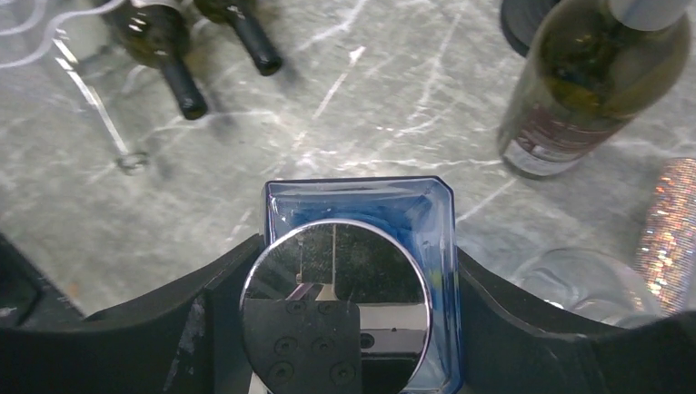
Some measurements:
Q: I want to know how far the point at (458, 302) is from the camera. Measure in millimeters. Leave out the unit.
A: 104
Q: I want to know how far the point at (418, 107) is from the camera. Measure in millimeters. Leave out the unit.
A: 410
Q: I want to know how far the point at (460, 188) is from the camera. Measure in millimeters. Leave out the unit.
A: 386
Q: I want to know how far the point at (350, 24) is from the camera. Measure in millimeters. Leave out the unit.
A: 444
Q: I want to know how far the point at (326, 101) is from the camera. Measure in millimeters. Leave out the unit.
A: 436
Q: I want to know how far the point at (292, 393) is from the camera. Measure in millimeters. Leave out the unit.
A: 84
